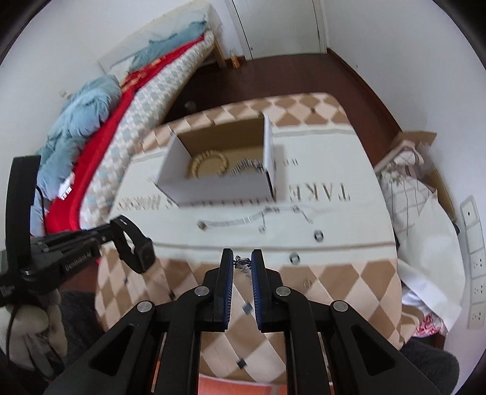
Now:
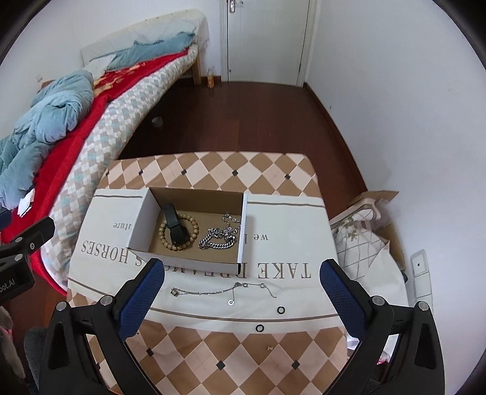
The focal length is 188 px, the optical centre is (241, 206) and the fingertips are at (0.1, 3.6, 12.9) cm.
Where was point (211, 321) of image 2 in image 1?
[240, 254]
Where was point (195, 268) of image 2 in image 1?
[223, 198]
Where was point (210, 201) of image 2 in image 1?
[235, 132]
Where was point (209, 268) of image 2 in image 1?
[237, 193]
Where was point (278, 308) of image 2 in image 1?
[315, 234]
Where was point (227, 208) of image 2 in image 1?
[254, 139]
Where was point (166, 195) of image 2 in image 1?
[193, 139]
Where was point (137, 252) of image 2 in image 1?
[166, 190]
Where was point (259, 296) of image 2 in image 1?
[292, 222]
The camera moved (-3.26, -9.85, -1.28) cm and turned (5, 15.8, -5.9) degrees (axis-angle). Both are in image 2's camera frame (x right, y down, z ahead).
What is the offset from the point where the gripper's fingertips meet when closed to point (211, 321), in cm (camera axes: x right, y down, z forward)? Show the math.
Match in image 1: (240, 254)
Lens distortion: too large to triangulate
Depth by eye: about 25.4 cm
Right of the camera: about -4.7 cm
Down from the camera: about 18.2 cm
Offset = (right, down, depth) - fingertips = (-4.7, 18.2, 25.4) - (0.1, 3.6, 12.9) = (-4.8, 14.6, 12.5) cm
Between the fingers? no
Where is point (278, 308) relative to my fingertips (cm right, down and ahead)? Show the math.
Match in image 1: (315, 234)
Lens distortion: too large to triangulate
Depth by eye: about 26.6 cm
Right of the camera: about 5.9 cm
Down from the camera: about 16.5 cm
Offset = (right, down, depth) - fingertips = (5.9, 16.5, 26.6) - (0.1, 3.6, 12.9) = (5.8, 12.9, 13.7) cm
Between the fingers? no
